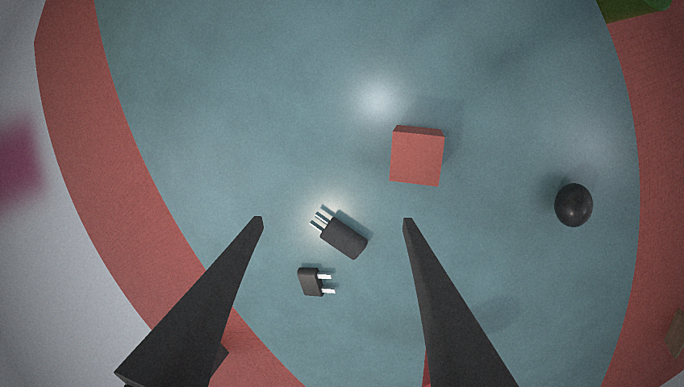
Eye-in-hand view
- The spot at pixel (210,85): less than 47cm from camera? Answer yes or no.
= Yes.
- Nearer to camera: the ball near (573,205), or the plug near (340,236)?
= ball
- How far from the camera would you say the cube near (416,155) is in centimetres? Digits only.
= 19.1
- How far do you reckon the plug near (340,236) is from the ball near (573,205) in centimetres? Digits only.
= 21.9
- Between the cube near (416,155) and the spot at pixel (206,216), what's the distance in centimetres? Digits only.
= 28.2
- Depth to the spot at pixel (316,368), please. Use centimetres. Digits only.
= 40.3
- Give me the range from the camera to the spot at pixel (310,113). Use centimetres. Digits only.
= 24.1
